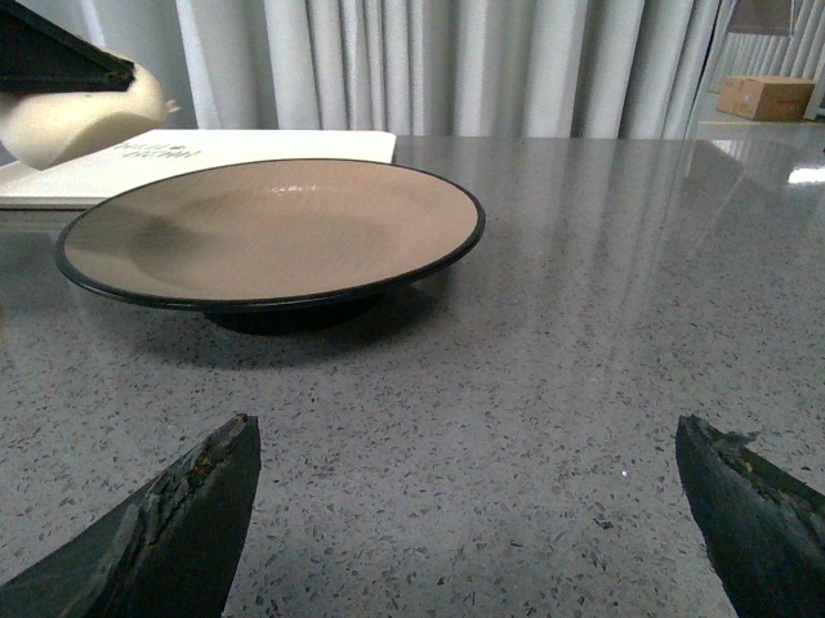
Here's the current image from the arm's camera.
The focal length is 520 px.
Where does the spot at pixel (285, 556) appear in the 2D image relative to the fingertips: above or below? below
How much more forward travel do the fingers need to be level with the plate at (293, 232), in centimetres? about 24.5 centimetres
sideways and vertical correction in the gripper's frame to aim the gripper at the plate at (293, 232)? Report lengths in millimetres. left 88 millimetres, down 52 millimetres
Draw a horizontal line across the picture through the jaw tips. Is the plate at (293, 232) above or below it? above
